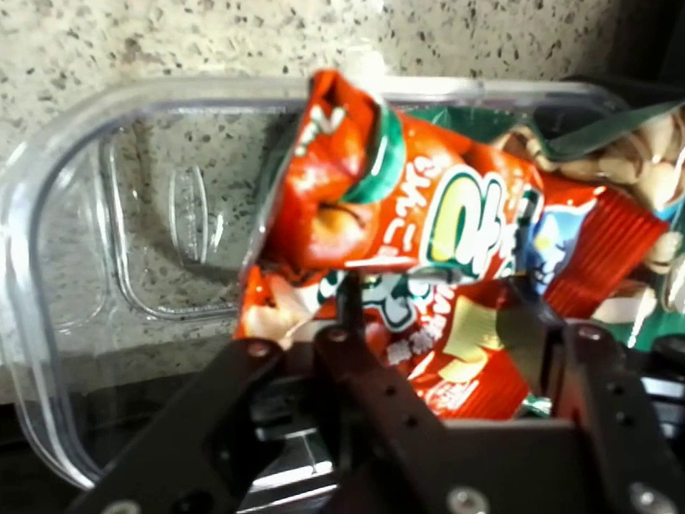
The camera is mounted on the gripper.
Give me the range from the camera to the red sachets at 409,206. Use a full sentence.
The camera's distance to the red sachets at 409,206 comes out to 12.8 cm.
Depth of the surface at 470,45 from the viewer? Use a full sentence.
The surface at 470,45 lies at roughly 22.2 cm from the camera.
Tell me if the surface at 87,475 is nearer to the camera than 30 cm. True or false?
True
The surface at 228,133 or the surface at 658,330, which one's closer? Use a full sentence.
Between the surface at 658,330 and the surface at 228,133, the one more in the foreground is the surface at 658,330.
distance camera the surface at 87,115
Use a full sentence.
The range from the camera to the surface at 87,115 is 18.0 cm.
closer one? the surface at 424,315 / the surface at 16,334
Use a full sentence.
When the surface at 424,315 and the surface at 16,334 are compared by distance to the camera, the closer is the surface at 424,315.
